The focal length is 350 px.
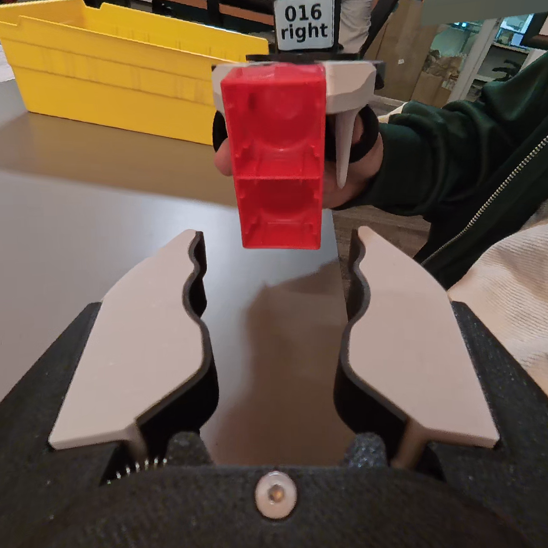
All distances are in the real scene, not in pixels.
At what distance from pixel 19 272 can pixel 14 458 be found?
8.56 inches

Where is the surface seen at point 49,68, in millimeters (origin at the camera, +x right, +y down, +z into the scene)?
(-243, -225, 378)

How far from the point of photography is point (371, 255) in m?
0.108

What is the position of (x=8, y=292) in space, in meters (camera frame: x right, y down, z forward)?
(-0.164, 0.011, 0.223)

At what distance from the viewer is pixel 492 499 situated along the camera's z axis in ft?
0.177

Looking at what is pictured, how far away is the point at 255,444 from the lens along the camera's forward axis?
0.594 ft

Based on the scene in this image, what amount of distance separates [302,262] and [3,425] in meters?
0.247

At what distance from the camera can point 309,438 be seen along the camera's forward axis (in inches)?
7.39

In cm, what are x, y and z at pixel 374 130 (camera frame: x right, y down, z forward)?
(5.9, -8.3, 19.7)

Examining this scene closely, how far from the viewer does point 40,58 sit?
0.370 metres

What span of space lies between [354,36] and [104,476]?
216.8 centimetres

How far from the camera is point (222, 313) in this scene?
9.47 inches

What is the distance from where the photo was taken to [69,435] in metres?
0.064

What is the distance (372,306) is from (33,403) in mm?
75

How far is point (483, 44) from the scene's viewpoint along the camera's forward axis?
3107 mm

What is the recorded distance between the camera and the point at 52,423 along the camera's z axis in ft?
0.216
